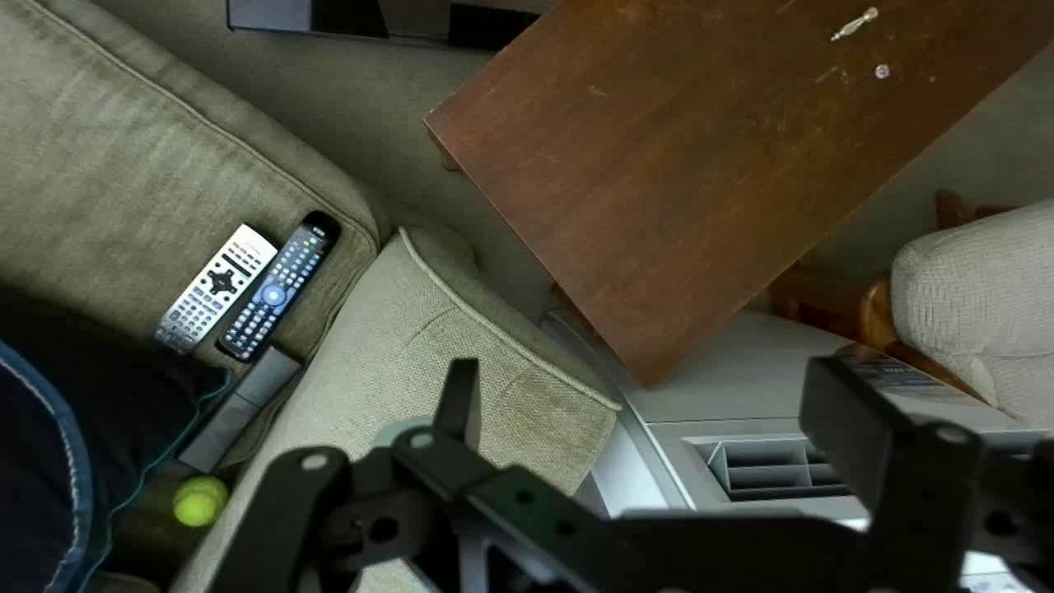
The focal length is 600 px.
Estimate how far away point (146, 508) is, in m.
0.789
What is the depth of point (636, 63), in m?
0.647
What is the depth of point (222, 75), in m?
1.092
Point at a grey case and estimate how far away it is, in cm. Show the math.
Location: (235, 416)
Endpoints: (193, 468), (287, 355)
Size in the image = sqrt((287 - 193)**2 + (468 - 355)**2) = 147 px
Actual size ~ 18.7 cm
Distance from the camera = focal length * actual size / size in the image = 600 * 18.7 / 147 = 76.3 cm
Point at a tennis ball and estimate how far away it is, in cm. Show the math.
Location: (201, 501)
Endpoints: (179, 487), (218, 513)
Size in the image = sqrt((218 - 179)**2 + (513 - 487)**2) = 47 px
Actual size ~ 5.9 cm
Distance from the camera = focal length * actual size / size in the image = 600 * 5.9 / 47 = 75.3 cm
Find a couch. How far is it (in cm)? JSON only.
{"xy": [123, 165], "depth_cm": 71.1}
